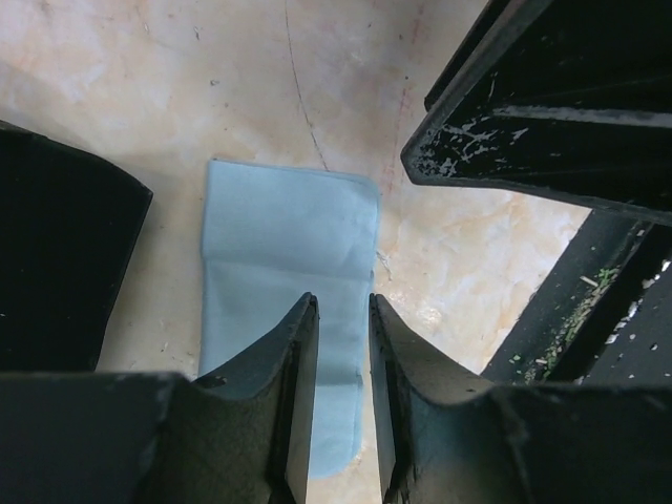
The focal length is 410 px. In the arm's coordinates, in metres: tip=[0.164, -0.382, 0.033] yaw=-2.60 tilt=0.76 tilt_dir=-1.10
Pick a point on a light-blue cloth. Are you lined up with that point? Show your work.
Light-blue cloth: pixel (288, 233)
Where the gripper would land if lowered vertically: (341, 293)
Offset right in the picture ~ -0.021 m
Offset up in the picture ~ 0.025 m
Picture right, in the arm's axes = (cos(yaw), sin(yaw)) = (cos(-2.60), sin(-2.60)) = (-0.857, -0.516)
Picture up, in the arm's axes = (-sin(yaw), cos(yaw)) = (0.516, -0.857)
Move = offset right * picture right + offset up * picture up = -0.021 * (-0.857, -0.516) + 0.025 * (0.516, -0.857) = (0.031, -0.011) m
Goal = tip + move = (0.164, -0.382) + (0.031, -0.011) = (0.195, -0.393) m
Length of the move = sqrt(0.031**2 + (-0.011)**2) = 0.033 m
Lined up (within 0.02 m)? 0.033 >= 0.02, so no
